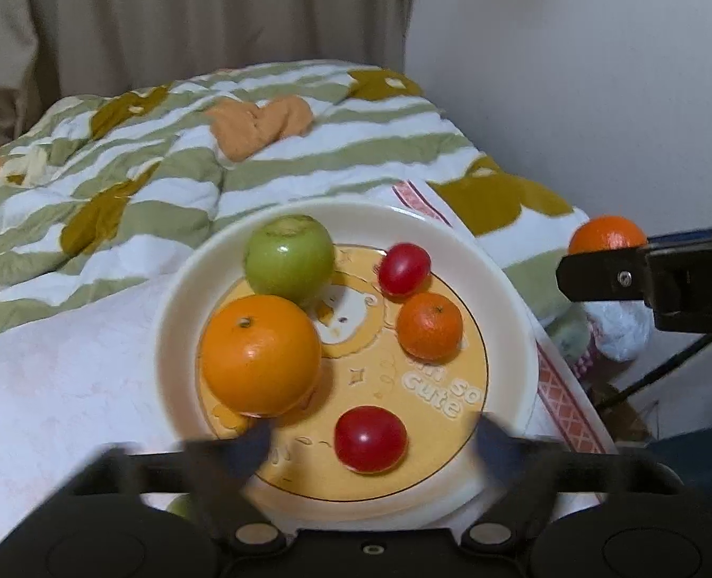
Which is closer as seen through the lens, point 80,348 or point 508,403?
point 508,403

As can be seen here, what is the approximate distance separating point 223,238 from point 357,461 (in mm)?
148

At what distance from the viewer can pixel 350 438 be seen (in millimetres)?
162

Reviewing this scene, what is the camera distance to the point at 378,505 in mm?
157

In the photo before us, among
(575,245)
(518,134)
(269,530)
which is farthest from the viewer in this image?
(518,134)

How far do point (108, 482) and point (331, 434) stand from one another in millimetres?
125

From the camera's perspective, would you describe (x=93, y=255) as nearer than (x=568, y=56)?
Yes

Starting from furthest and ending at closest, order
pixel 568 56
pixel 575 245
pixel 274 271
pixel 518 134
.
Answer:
pixel 518 134 > pixel 568 56 > pixel 274 271 > pixel 575 245

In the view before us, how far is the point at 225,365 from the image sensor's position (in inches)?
6.38

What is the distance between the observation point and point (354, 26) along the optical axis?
3.692 ft

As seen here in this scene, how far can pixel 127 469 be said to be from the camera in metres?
0.078

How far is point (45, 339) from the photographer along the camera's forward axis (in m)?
0.220

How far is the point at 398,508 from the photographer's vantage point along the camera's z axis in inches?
5.92

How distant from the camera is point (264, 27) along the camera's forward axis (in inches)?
40.78

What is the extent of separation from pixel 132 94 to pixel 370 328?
1100mm

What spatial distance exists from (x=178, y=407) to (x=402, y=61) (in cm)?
128.5

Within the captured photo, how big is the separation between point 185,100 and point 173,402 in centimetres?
88.4

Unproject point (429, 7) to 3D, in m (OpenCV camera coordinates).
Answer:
(0.195, -0.814, 0.907)

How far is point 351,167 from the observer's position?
65.7 cm

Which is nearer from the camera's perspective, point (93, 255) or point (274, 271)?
point (274, 271)

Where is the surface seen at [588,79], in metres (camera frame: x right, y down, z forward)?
(0.418, -0.403, 0.563)

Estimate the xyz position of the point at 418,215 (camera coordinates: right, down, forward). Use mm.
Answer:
(40, -47, 249)

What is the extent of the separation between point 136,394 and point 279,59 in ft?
4.168
